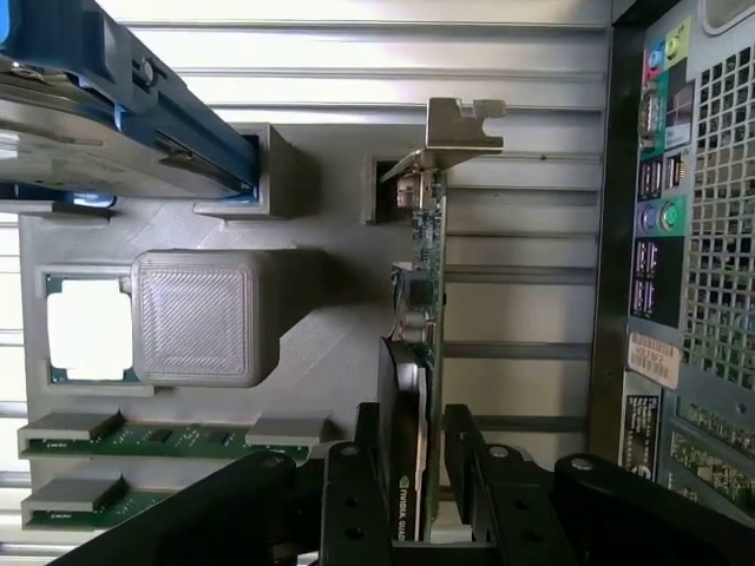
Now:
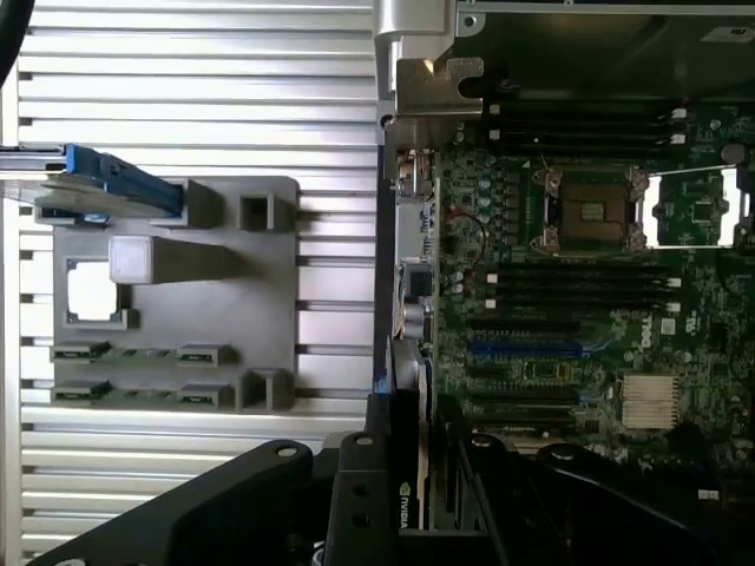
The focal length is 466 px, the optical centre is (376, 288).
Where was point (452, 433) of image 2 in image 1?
on the gripper
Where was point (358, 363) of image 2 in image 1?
[546, 446]
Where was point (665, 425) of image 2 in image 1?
out of view
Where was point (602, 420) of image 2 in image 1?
out of view
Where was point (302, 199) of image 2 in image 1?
[456, 166]
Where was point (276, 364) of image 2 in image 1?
hidden
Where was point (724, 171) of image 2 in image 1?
out of view
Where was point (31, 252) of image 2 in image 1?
out of view
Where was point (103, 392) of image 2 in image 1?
[114, 500]
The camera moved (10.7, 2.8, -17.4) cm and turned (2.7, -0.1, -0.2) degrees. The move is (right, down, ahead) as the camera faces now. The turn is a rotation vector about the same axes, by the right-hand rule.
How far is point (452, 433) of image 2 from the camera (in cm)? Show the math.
Same point in image 1: it moves with the camera, so can't triangulate
Depth by eye ≈ 12.2 cm
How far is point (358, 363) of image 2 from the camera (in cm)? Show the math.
Same point in image 1: (546, 446)
Lens distortion: small
Without the rotation = (546, 446) rotated by (-2.7, 0.1, 0.2) degrees = (549, 472)
Disparity in x = 549 - 358 = 191 px
Pixels from centre = 549 - 376 = 173 px
Depth = (focal length * move right - pixels from centre * move ahead) / disparity = (466 * 10.7 - 173 * (-17.4)) / 191 = (4986.2 - (-3010.2)) / 191 = 7996.4 / 191 = 41.9 cm
